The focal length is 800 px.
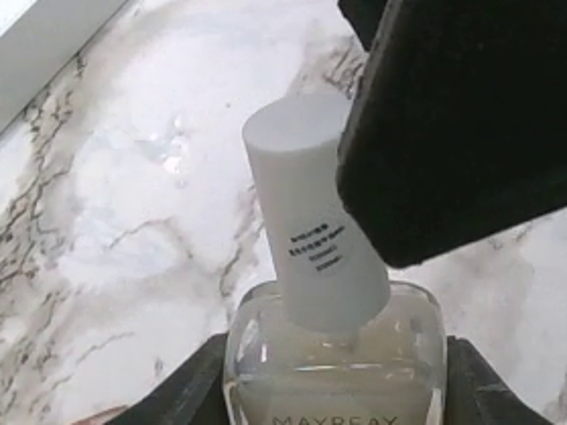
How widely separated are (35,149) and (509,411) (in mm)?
240

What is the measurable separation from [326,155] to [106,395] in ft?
0.597

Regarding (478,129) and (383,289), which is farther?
(383,289)

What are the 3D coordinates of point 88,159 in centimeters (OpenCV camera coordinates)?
(-7.0, -1.9, 30.0)

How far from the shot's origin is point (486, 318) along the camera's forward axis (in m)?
0.270

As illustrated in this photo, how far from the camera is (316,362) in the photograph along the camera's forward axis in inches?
4.68

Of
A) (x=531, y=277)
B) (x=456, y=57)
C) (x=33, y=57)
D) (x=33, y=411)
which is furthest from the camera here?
(x=33, y=57)

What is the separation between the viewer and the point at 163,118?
0.309m

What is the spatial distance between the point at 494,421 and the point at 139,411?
0.047 metres

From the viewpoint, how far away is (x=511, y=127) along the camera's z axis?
0.230 ft

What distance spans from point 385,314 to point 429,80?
58 millimetres

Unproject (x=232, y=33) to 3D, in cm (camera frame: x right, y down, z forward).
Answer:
(-2.0, -7.2, 32.9)

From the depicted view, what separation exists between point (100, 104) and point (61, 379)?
107mm

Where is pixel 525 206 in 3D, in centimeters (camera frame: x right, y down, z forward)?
(2.3, -0.1, 7.3)

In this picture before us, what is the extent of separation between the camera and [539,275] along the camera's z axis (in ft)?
0.912

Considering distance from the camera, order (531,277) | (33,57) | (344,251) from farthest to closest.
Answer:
(33,57)
(531,277)
(344,251)

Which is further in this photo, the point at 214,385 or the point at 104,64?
the point at 104,64

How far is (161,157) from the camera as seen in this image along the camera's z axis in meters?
0.301

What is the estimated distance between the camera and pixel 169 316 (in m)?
0.272

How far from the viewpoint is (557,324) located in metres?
0.269

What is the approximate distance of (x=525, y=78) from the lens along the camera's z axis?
6.8 cm

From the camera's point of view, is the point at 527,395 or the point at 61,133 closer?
the point at 527,395

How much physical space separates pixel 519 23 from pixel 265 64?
261mm
